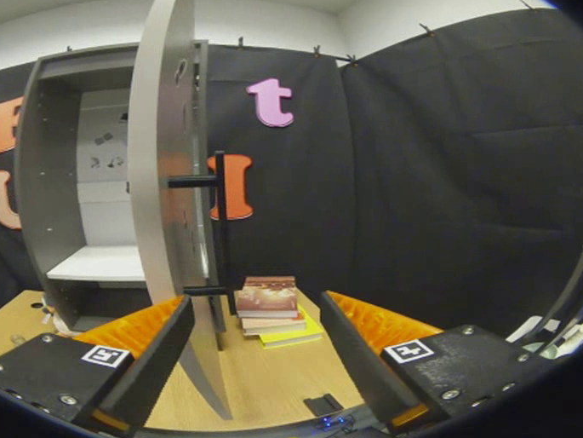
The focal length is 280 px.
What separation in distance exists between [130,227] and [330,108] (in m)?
0.985

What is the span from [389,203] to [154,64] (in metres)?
1.114

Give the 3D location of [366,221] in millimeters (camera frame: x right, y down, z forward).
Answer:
(345, 16, 1215)

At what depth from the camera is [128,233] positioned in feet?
2.603

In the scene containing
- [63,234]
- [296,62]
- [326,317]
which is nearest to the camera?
[326,317]

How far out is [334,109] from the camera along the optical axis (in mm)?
1119

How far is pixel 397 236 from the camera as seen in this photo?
109.2 centimetres

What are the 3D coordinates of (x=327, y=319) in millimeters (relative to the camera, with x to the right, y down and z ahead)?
(21, 62, 140)

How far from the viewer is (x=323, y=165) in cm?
115.0

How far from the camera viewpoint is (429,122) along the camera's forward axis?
2.844ft

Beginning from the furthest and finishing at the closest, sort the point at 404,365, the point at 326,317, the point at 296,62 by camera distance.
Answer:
the point at 296,62 > the point at 326,317 > the point at 404,365

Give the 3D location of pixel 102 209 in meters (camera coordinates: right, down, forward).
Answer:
(-0.623, -0.024, 0.745)

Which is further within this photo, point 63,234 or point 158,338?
point 63,234

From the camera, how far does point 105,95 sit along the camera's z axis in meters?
0.665

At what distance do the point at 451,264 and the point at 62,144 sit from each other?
54.36 inches

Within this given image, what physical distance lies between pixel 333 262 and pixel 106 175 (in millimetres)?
1029

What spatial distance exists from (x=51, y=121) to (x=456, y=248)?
1369 millimetres

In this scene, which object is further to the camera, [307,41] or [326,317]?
[307,41]

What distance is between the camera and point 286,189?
1.117 m

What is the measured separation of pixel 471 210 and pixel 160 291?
0.963m

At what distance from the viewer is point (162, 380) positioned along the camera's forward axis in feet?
0.276

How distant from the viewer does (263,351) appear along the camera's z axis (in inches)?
26.85
